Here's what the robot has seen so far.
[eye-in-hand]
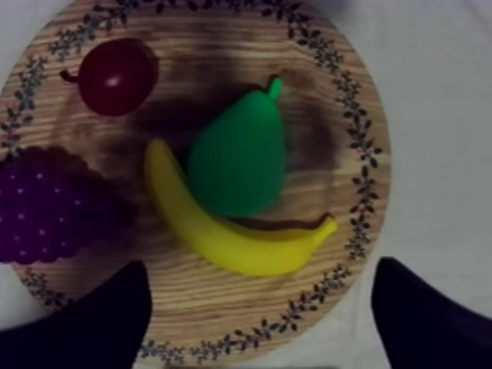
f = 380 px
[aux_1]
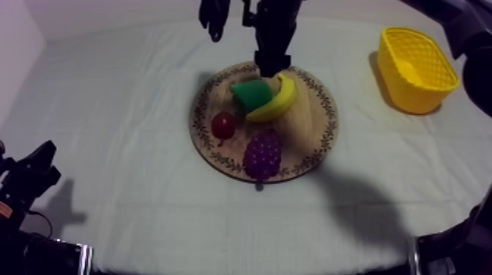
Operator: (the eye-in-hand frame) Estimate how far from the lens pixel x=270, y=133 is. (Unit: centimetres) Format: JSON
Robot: {"estimate_cm": 23.9}
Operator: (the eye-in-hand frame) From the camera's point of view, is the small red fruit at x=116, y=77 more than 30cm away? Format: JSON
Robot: {"estimate": false}
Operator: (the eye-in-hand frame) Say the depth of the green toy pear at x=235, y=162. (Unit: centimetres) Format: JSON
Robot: {"estimate_cm": 23.6}
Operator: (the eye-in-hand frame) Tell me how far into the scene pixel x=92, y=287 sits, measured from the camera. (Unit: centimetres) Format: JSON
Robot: {"estimate_cm": 28.2}
